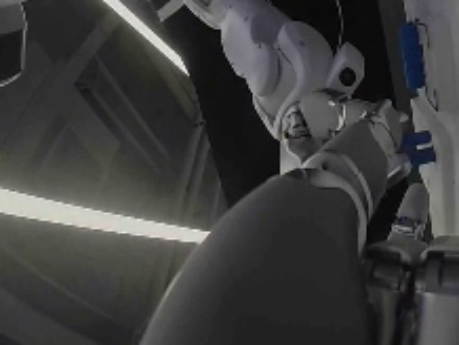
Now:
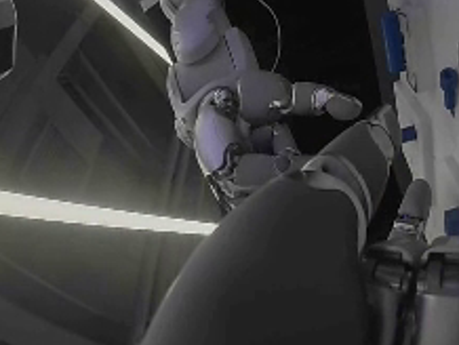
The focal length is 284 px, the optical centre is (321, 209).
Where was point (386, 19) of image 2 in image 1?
[404, 31]
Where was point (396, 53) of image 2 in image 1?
[415, 68]
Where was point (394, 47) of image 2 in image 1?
[412, 61]
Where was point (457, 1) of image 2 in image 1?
out of view
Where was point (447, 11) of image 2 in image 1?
out of view
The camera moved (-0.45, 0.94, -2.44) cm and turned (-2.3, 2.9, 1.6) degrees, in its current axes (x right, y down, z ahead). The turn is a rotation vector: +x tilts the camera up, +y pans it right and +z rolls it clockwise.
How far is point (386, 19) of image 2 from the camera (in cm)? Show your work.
Same point in image 1: (404, 31)
Lens distortion: too large to triangulate
Depth ≈ 29.7 cm
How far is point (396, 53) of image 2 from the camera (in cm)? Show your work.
Same point in image 1: (415, 68)
Lens distortion: too large to triangulate
Depth ≈ 31.0 cm
